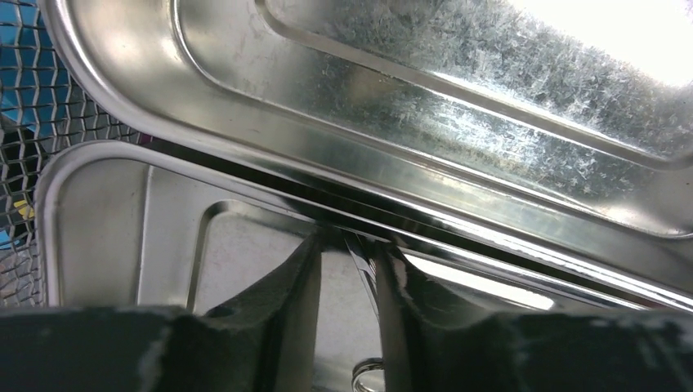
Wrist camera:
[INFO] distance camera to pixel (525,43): 120 millimetres
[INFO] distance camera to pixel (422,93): 131 millimetres
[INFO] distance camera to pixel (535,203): 144 millimetres
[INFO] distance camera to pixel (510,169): 140 millimetres
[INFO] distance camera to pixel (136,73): 106 millimetres
